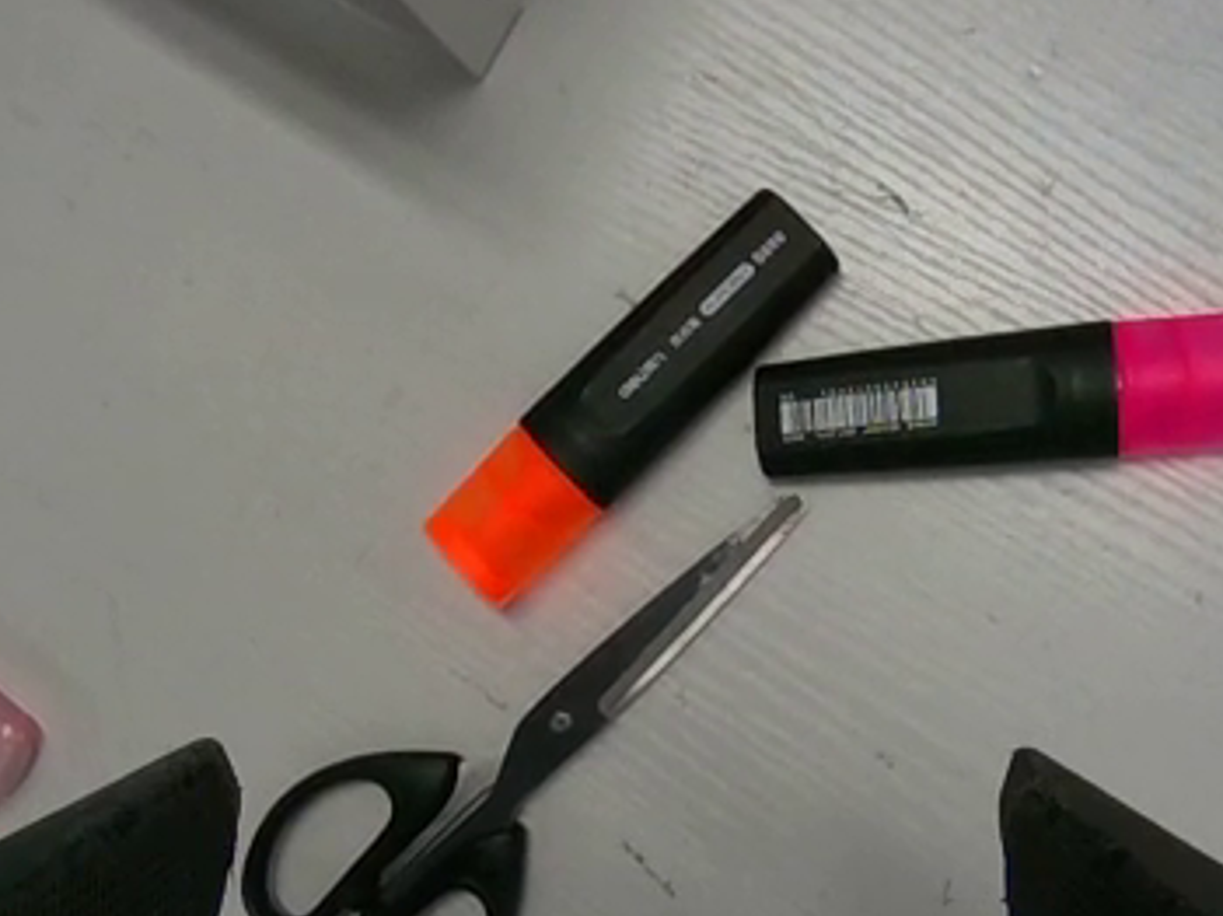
I'm about to grab the highlighter @ x=721, y=305. How wide is it (centimeters)? Number only. 2.6
Distance of the scissors from the lens (centimeters)? Number only. 31.0
Need the highlighter @ x=721, y=305's length. (Unit: centimeters) Number only. 10.3
Tell me how far into the scene the highlighter @ x=721, y=305 sits, measured from the camera. (Unit: centimeters) Number only. 28.7
